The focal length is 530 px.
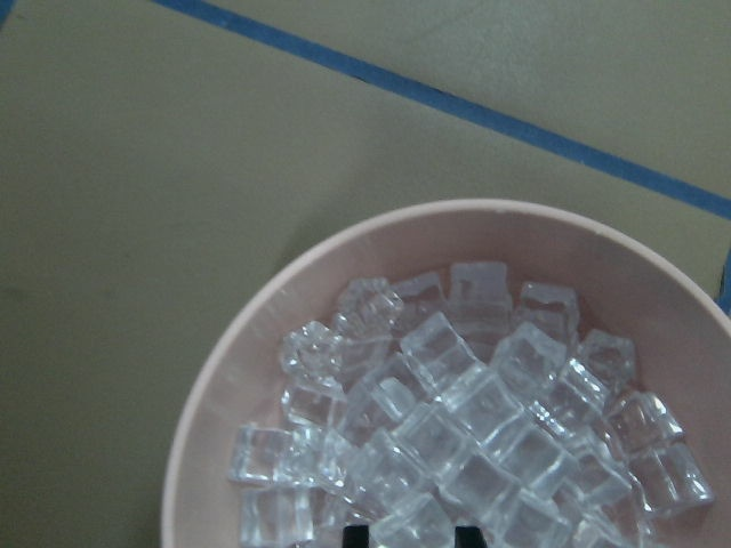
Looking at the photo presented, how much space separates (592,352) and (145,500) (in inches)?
8.66

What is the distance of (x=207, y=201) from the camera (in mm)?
271

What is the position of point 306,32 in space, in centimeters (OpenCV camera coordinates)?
(-3.2, -12.7, 27.9)

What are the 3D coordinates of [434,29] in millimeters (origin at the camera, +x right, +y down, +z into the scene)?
(36, -128, 278)

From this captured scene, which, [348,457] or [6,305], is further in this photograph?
[6,305]

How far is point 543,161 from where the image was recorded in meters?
0.27

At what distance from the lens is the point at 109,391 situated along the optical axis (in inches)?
10.36

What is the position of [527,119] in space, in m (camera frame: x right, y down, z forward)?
(0.083, -0.079, 0.274)

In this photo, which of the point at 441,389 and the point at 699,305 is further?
the point at 441,389

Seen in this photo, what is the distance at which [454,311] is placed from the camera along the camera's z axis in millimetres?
219

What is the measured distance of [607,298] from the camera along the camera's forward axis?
205 millimetres

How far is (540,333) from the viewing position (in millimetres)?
214

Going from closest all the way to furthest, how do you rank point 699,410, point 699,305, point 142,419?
point 699,305 → point 699,410 → point 142,419

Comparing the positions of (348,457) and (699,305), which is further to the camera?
(348,457)

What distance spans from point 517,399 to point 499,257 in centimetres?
5.6

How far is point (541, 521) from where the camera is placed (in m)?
0.20

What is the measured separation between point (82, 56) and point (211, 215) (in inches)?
4.37

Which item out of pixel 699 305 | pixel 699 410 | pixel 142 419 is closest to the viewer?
pixel 699 305

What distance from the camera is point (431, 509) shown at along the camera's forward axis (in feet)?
0.67

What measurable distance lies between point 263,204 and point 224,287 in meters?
0.05

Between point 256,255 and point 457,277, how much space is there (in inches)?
4.17

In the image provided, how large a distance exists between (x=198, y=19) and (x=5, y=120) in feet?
0.37

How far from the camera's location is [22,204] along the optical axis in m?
0.27
